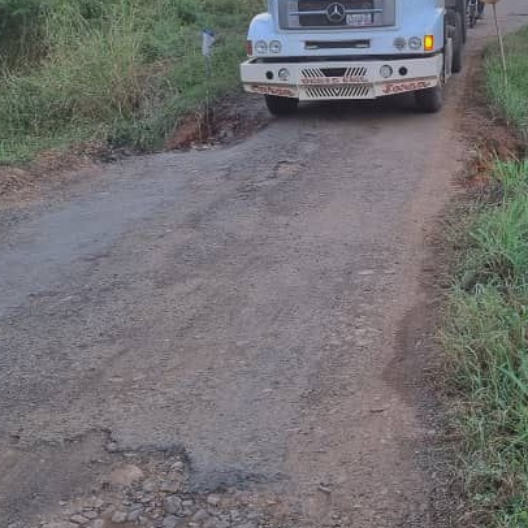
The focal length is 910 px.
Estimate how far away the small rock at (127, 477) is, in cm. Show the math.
Opposite edges: (107, 482), (142, 470)
Physical size ≈ 15.6 cm
Size in the image = √((142 - 107)² + (482 - 470)²) = 37 px
Distance = focal length · physical size / size in the image = 910 · 15.6 / 37 = 383.7 cm
